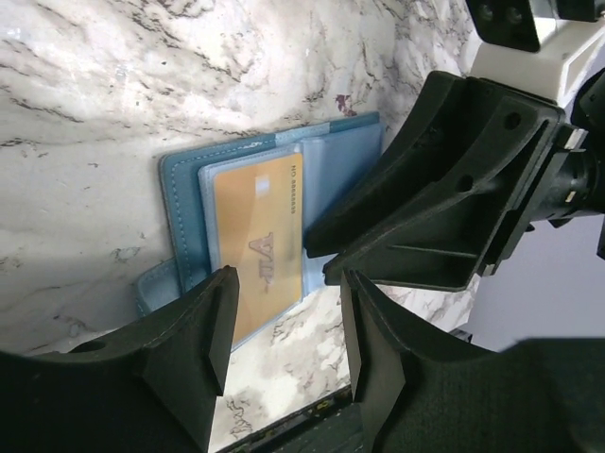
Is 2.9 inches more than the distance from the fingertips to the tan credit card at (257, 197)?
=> yes
